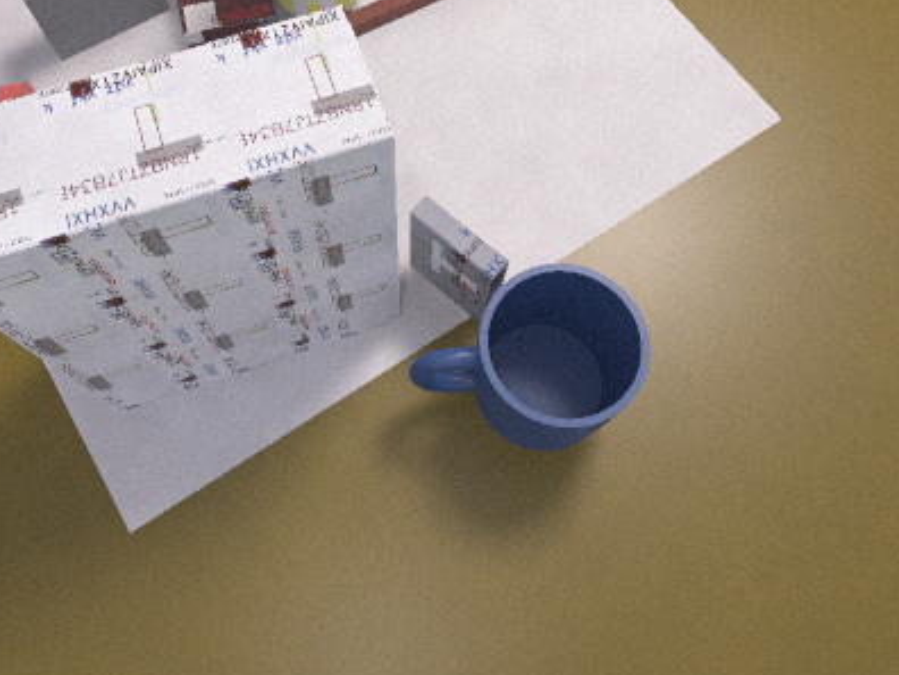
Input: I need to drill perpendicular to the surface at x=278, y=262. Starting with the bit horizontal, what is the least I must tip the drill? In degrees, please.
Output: 0 degrees.
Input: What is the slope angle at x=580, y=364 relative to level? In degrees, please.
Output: 1 degree.
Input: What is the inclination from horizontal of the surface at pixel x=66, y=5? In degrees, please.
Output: 90 degrees.
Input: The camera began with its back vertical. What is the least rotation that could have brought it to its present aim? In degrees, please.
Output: 73 degrees.
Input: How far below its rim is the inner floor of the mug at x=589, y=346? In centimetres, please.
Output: 7 centimeters.
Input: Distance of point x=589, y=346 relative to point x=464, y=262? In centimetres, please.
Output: 9 centimeters.
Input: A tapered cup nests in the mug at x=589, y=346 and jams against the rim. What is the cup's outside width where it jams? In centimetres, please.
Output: 6 centimeters.
